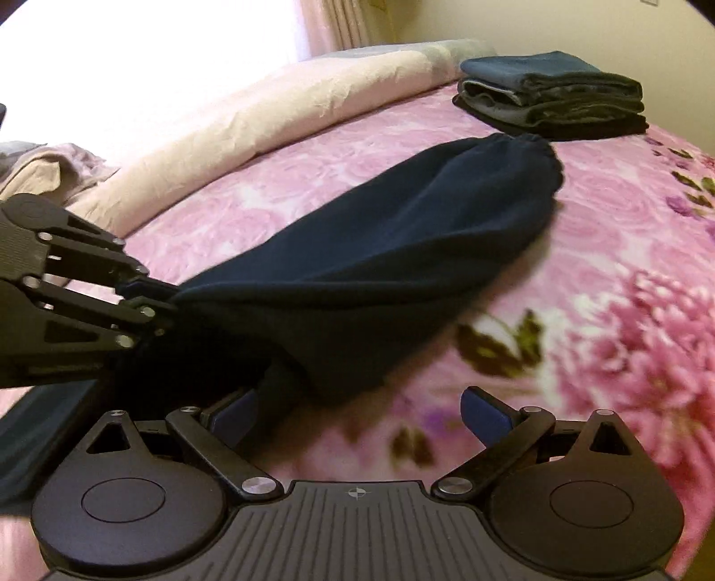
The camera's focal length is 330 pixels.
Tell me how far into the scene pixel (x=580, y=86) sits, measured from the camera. Looks like 33.8 cm.
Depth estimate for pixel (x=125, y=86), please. 94.4 cm.
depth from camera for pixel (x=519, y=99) It's roughly 37.5 cm from the lens.
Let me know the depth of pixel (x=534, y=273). It's 23.8 cm away.
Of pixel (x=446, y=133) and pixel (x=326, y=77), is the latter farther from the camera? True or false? True.
